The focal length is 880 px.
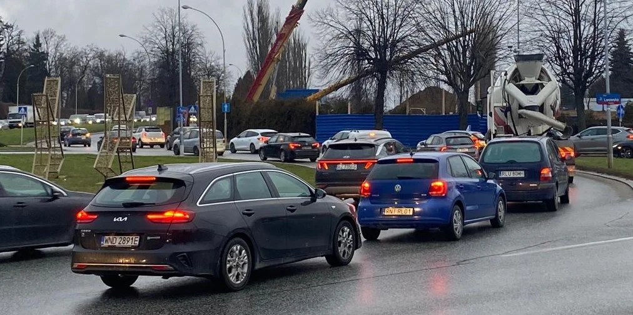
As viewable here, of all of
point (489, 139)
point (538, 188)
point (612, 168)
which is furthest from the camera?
point (612, 168)

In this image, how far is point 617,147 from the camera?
44.1 meters

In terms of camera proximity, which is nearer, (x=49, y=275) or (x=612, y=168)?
(x=49, y=275)

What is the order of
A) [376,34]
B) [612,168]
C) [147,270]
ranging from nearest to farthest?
[147,270] < [612,168] < [376,34]

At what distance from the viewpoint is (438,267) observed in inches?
451

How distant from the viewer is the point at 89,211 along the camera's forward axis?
31.9 ft

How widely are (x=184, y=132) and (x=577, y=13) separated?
2557cm

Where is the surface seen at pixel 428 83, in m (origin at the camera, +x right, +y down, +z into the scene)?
(6.93, -4.56, 54.16)

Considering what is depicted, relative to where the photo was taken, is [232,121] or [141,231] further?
[232,121]

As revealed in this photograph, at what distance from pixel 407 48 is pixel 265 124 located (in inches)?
689

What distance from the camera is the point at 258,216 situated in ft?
33.2

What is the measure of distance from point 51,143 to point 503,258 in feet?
59.2

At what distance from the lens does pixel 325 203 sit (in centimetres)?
1149

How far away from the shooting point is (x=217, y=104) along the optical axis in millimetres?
70375

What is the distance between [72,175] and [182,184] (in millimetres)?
18365

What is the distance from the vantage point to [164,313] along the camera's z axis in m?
8.59

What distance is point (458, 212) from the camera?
47.3 feet

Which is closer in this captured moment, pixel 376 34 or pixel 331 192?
pixel 331 192

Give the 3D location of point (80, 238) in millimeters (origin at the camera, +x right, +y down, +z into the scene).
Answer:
(-2602, 896, 9664)

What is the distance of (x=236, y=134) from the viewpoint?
227 feet

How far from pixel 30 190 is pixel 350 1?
40444mm

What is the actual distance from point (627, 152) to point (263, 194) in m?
37.0

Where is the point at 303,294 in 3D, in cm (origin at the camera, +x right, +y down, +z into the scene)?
(-14, 149, 956)
